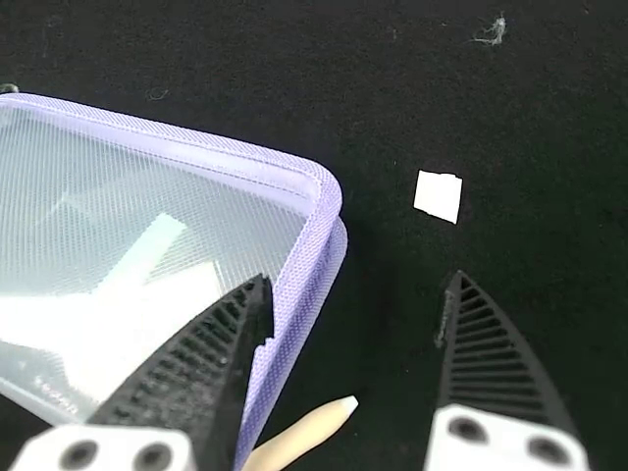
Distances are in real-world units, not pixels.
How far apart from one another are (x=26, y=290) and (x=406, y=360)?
0.559ft

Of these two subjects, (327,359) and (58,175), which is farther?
(58,175)

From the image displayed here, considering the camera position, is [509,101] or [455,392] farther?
[509,101]

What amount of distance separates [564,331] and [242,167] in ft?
0.48

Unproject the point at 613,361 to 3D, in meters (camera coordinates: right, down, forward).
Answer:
(0.116, 0.050, 0.170)

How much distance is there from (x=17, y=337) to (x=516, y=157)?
240 mm

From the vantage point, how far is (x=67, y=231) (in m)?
0.21

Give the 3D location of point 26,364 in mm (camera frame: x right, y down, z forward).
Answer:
(-118, 56, 186)

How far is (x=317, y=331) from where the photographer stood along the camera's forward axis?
18.4 cm

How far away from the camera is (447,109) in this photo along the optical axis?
22.9 centimetres

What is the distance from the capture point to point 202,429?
3.17 inches

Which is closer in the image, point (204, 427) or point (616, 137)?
point (204, 427)

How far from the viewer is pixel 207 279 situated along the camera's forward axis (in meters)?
0.19

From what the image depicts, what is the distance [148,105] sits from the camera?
248 millimetres

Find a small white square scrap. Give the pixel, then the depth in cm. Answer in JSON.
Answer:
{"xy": [438, 194], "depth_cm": 20.8}

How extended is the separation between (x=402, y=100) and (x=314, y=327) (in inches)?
5.05

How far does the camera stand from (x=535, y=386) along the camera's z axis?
0.09 m

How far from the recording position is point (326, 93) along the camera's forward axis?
241mm
